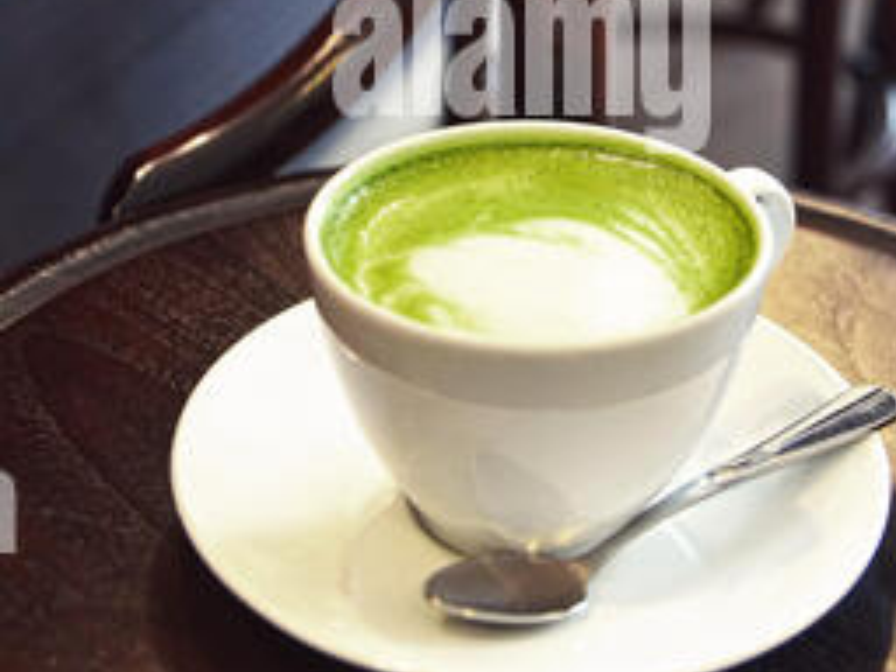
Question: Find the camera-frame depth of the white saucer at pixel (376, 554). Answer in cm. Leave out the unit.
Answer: 61.6

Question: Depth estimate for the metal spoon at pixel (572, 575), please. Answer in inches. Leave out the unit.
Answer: 23.7

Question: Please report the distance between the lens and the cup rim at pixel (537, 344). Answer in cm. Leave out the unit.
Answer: 57.1

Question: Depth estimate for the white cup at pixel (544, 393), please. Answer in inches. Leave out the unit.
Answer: 22.6

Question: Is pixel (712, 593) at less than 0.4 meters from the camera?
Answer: No.

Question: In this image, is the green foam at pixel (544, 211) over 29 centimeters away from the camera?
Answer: Yes.

